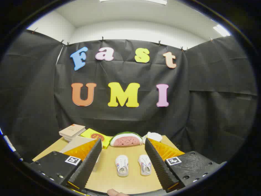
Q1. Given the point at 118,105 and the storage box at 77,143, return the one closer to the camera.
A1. Pretty sure it's the storage box at 77,143.

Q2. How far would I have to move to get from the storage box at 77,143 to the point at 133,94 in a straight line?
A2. Approximately 77.4 cm.

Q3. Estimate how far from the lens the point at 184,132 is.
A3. The point at 184,132 sits about 100.8 cm away.

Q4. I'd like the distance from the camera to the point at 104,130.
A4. It's 94.1 cm away.

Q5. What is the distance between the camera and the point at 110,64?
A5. 96.0 cm, roughly.

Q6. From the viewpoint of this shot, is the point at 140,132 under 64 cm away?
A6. No.

